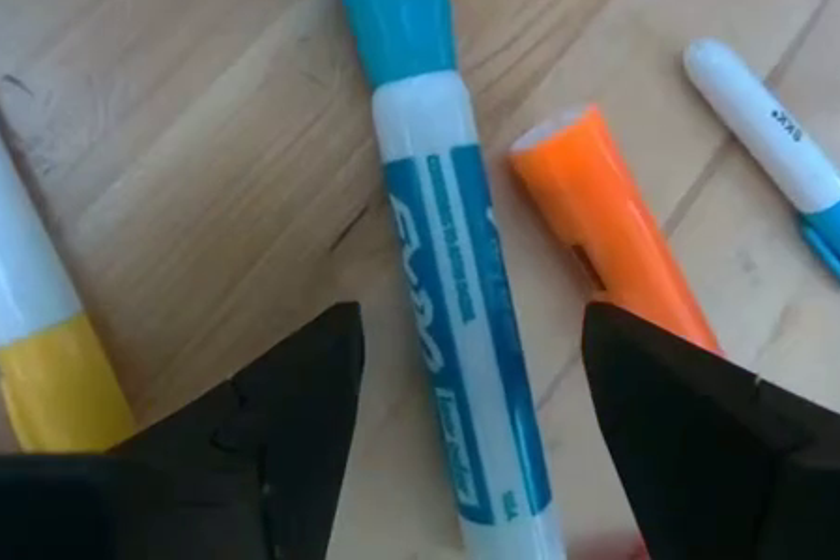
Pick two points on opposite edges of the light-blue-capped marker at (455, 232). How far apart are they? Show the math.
True size: about 1.5 cm
Edge pixels: (401, 244), (496, 224)
Size in pixels = sqrt((496 - 401)^2 + (244 - 224)^2) = 97 px
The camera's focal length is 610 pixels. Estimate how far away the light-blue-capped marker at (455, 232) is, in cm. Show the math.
Distance from the camera = focal length * true size / size in pixels = 610 * 1.5 / 97 = 9.4 cm
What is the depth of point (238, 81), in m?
0.097
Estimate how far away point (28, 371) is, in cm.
7.9
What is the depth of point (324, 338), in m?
0.089
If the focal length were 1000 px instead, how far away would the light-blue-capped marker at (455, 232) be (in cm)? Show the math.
Distance from the camera = focal length * true size / size in pixels = 1000 * 1.5 / 97 = 15.5 cm
